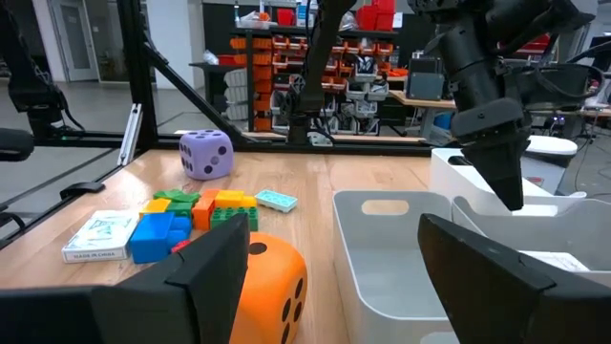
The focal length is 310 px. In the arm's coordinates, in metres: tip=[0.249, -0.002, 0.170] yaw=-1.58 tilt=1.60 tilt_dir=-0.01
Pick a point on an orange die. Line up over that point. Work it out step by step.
Orange die: pixel (272, 297)
Spot straight below the gripper: below the image
Error right in the image ≈ -0.032 m
Error up in the image ≈ 0.080 m
Image right, in the arm's axes = (cos(yaw), sin(yaw)) = (cos(-1.58), sin(-1.58)) = (-0.009, -1.000)
Image up, in the arm's axes = (-sin(yaw), cos(yaw)) = (1.000, -0.009)
Move = error right · image right + error up · image up = -0.032 · (-0.009, -1.000) + 0.080 · (1.000, -0.009) = (0.080, 0.031) m
Target = tip + move = (0.249, -0.002) + (0.080, 0.031) = (0.329, 0.029) m
Distance to move = √(0.080² + 0.031²) = 0.086 m
Lined up already (within 0.02 m)? 0.086 ≥ 0.02, so no
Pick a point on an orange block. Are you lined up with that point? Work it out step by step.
Orange block: pixel (202, 210)
Spot straight below the gripper: below the image
Error right in the image ≈ -0.145 m
Error up in the image ≈ 0.274 m
Image right, in the arm's axes = (cos(yaw), sin(yaw)) = (cos(-1.58), sin(-1.58)) = (-0.009, -1.000)
Image up, in the arm's axes = (-sin(yaw), cos(yaw)) = (1.000, -0.009)
Move = error right · image right + error up · image up = -0.145 · (-0.009, -1.000) + 0.274 · (1.000, -0.009) = (0.275, 0.143) m
Target = tip + move = (0.249, -0.002) + (0.275, 0.143) = (0.524, 0.141) m
Distance to move = √(0.275² + 0.143²) = 0.310 m
Lined up (within 0.02 m)? 0.310 ≥ 0.02, so no
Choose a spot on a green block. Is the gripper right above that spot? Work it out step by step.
Green block: pixel (175, 195)
Spot straight below the gripper: below the image
Error right in the image ≈ -0.197 m
Error up in the image ≈ 0.312 m
Image right, in the arm's axes = (cos(yaw), sin(yaw)) = (cos(-1.58), sin(-1.58)) = (-0.009, -1.000)
Image up, in the arm's axes = (-sin(yaw), cos(yaw)) = (1.000, -0.009)
Move = error right · image right + error up · image up = -0.197 · (-0.009, -1.000) + 0.312 · (1.000, -0.009) = (0.314, 0.194) m
Target = tip + move = (0.249, -0.002) + (0.314, 0.194) = (0.563, 0.192) m
Distance to move = √(0.314² + 0.194²) = 0.369 m
Lined up (within 0.02 m)? 0.369 ≥ 0.02, so no
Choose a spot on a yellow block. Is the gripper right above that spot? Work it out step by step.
Yellow block: pixel (227, 200)
Spot straight below the gripper: below the image
Error right in the image ≈ -0.119 m
Error up in the image ≈ 0.305 m
Image right, in the arm's axes = (cos(yaw), sin(yaw)) = (cos(-1.58), sin(-1.58)) = (-0.009, -1.000)
Image up, in the arm's axes = (-sin(yaw), cos(yaw)) = (1.000, -0.009)
Move = error right · image right + error up · image up = -0.119 · (-0.009, -1.000) + 0.305 · (1.000, -0.009) = (0.306, 0.116) m
Target = tip + move = (0.249, -0.002) + (0.306, 0.116) = (0.555, 0.114) m
Distance to move = √(0.306² + 0.116²) = 0.327 m
Lined up (within 0.02 m)? 0.327 ≥ 0.02, so no
